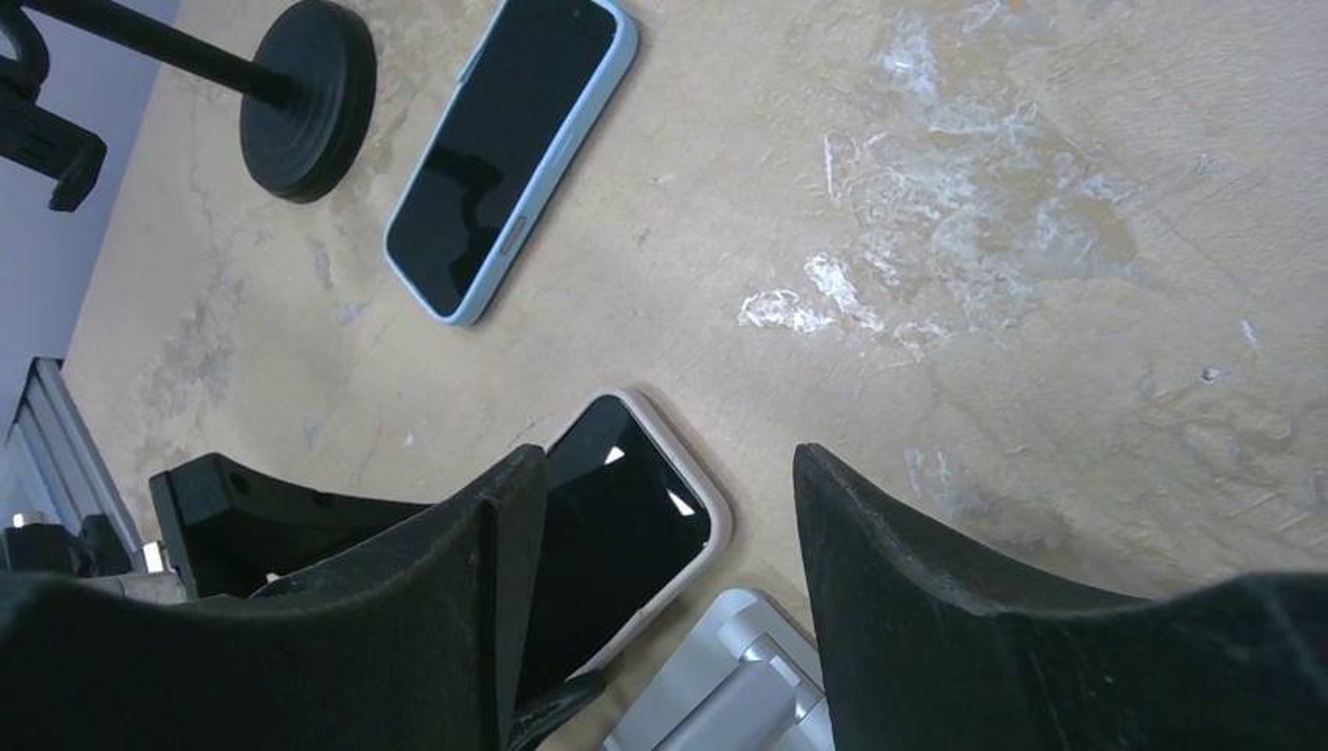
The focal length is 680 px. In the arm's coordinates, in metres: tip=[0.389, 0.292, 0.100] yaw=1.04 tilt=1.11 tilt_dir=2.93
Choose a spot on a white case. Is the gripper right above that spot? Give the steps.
White case: pixel (616, 63)
Going straight down, the gripper lands at: (814, 460)
Gap right in the image ≈ -0.070 m
Gap up in the image ≈ 0.153 m
Image right, in the arm's axes = (cos(yaw), sin(yaw)) = (cos(1.04), sin(1.04)) = (0.506, 0.862)
Image up, in the arm's axes = (-sin(yaw), cos(yaw)) = (-0.862, 0.506)
Move = gap right * image right + gap up * image up = -0.070 * (0.506, 0.862) + 0.153 * (-0.862, 0.506) = (-0.167, 0.017) m
Goal = tip + move = (0.389, 0.292) + (-0.167, 0.017) = (0.222, 0.309) m
Length of the move = sqrt((-0.167)^2 + 0.017^2) = 0.168 m
Lined up (within 0.02 m)? 0.168 >= 0.02, so no
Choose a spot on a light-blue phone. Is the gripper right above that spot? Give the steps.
Light-blue phone: pixel (545, 69)
Going straight down, the gripper lands at: (814, 460)
Gap right in the image ≈ -0.103 m
Gap up in the image ≈ 0.160 m
Image right, in the arm's axes = (cos(yaw), sin(yaw)) = (cos(1.04), sin(1.04)) = (0.506, 0.862)
Image up, in the arm's axes = (-sin(yaw), cos(yaw)) = (-0.862, 0.506)
Move = gap right * image right + gap up * image up = -0.103 * (0.506, 0.862) + 0.160 * (-0.862, 0.506) = (-0.190, -0.008) m
Goal = tip + move = (0.389, 0.292) + (-0.190, -0.008) = (0.199, 0.284) m
Length of the move = sqrt((-0.190)^2 + (-0.008)^2) = 0.190 m
Lined up (within 0.02 m)? 0.190 >= 0.02, so no
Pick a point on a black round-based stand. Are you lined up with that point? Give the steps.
Black round-based stand: pixel (306, 85)
Going straight down, the gripper lands at: (814, 460)
Gap right in the image ≈ -0.271 m
Gap up in the image ≈ 0.203 m
Image right, in the arm's axes = (cos(yaw), sin(yaw)) = (cos(1.04), sin(1.04)) = (0.506, 0.862)
Image up, in the arm's axes = (-sin(yaw), cos(yaw)) = (-0.862, 0.506)
Move = gap right * image right + gap up * image up = -0.271 * (0.506, 0.862) + 0.203 * (-0.862, 0.506) = (-0.312, -0.131) m
Goal = tip + move = (0.389, 0.292) + (-0.312, -0.131) = (0.077, 0.161) m
Length of the move = sqrt((-0.312)^2 + (-0.131)^2) = 0.338 m
Lined up (within 0.02 m)? 0.338 >= 0.02, so no
